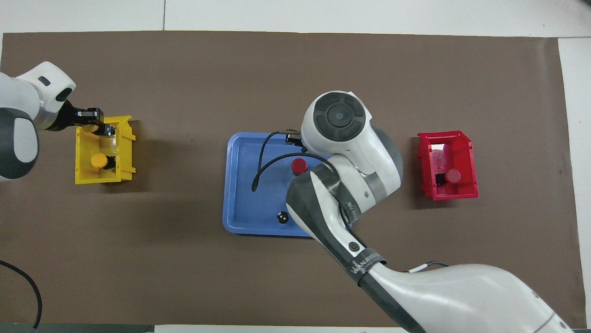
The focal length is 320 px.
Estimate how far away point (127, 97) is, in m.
0.880
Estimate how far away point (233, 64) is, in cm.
89.1
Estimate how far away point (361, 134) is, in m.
0.397
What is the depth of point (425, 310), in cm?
34.1
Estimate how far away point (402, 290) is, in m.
0.357
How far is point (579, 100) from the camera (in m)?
0.880
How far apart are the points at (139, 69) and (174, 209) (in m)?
0.404
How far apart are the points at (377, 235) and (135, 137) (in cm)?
70.4
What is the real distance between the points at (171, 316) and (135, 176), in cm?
37.6
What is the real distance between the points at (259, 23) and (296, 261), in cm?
67.1
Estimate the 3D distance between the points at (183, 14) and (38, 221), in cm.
69.1
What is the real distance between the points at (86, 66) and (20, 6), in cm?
28.6
